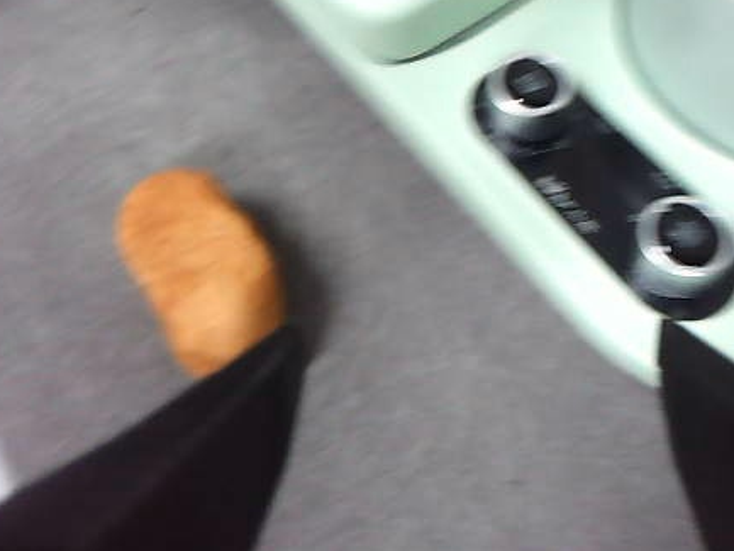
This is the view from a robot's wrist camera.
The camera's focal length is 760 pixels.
The distance separating the orange-brown potato from the fingertips is 8.2 inches.
